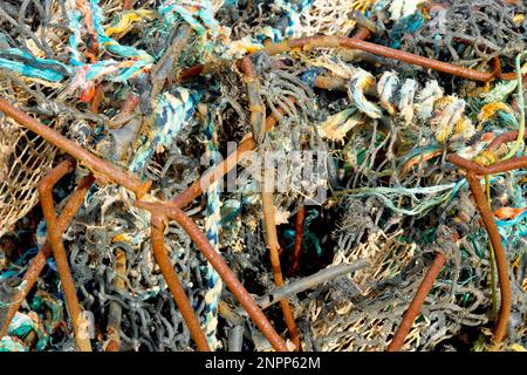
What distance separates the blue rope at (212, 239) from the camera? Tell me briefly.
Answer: 4.2 feet, roughly.
